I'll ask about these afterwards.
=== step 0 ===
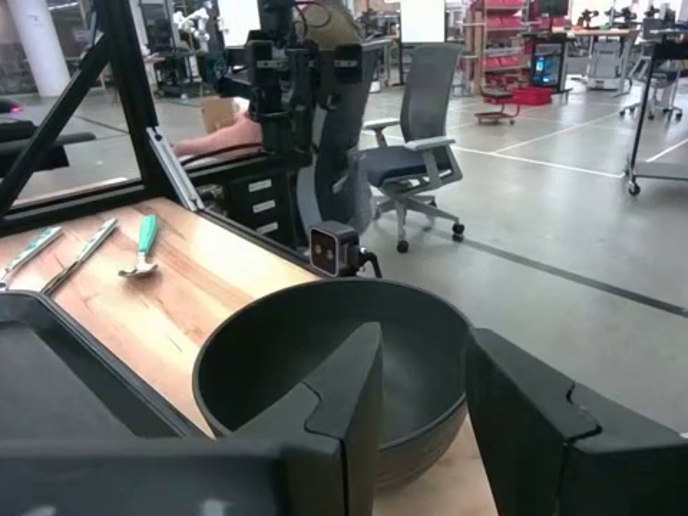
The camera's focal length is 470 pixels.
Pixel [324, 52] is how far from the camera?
Roughly 67.7cm.
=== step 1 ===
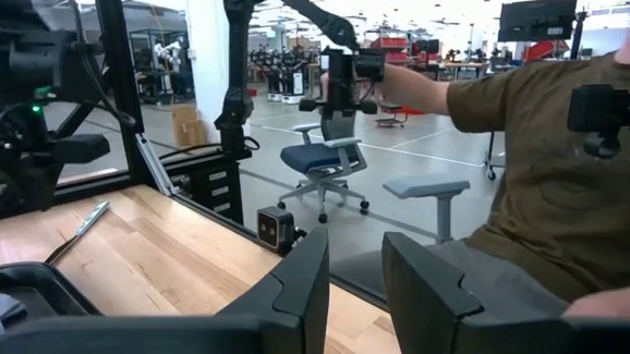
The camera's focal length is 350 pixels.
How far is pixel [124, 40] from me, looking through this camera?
Roughly 66.4cm.
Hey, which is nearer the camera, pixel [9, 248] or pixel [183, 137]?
Pixel [9, 248].
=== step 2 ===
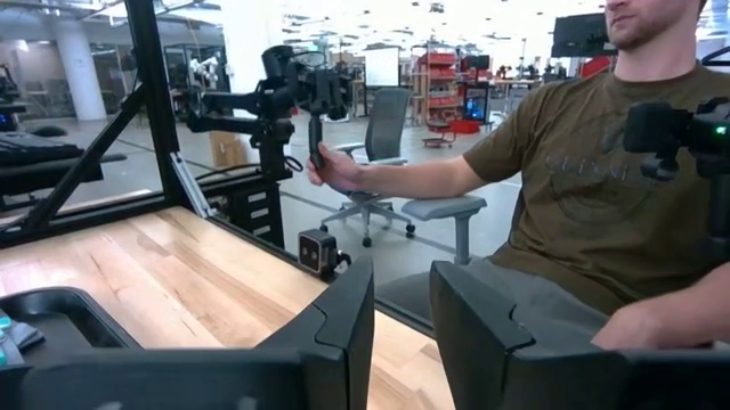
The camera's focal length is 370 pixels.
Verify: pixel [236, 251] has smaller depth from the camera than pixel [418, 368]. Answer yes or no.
No.
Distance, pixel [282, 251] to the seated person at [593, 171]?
Roughly 49.0cm.
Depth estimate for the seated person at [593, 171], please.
Roughly 57.0cm.
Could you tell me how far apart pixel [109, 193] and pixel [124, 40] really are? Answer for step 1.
Roughly 29.0cm.
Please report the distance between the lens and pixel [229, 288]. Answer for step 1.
Roughly 39.9cm.
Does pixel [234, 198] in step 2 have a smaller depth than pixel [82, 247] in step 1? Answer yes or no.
No.
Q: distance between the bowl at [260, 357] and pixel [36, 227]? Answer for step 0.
Roughly 52.5cm.
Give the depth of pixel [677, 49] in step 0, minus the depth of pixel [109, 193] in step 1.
165.3cm.
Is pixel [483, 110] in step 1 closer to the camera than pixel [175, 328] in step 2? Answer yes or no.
No.
